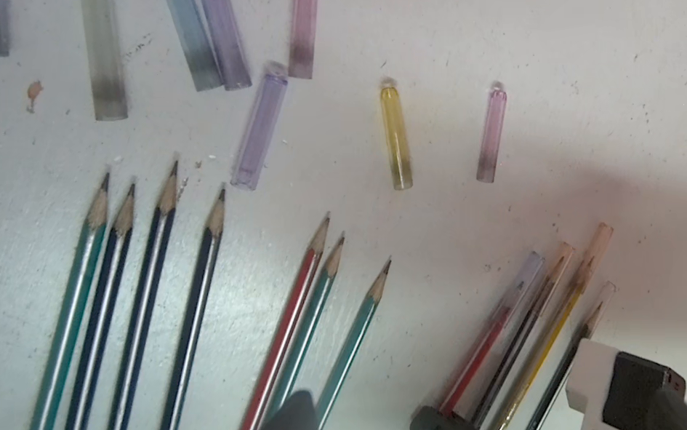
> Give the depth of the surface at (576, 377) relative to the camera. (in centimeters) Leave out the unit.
22.6
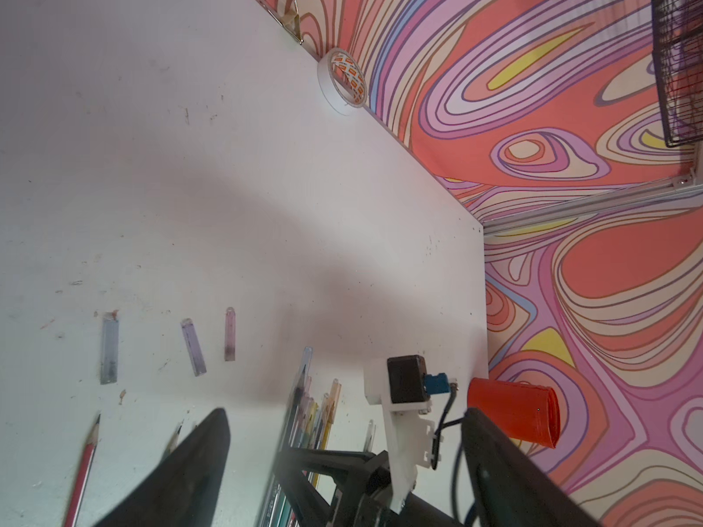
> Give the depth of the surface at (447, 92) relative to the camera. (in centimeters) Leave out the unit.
54.3
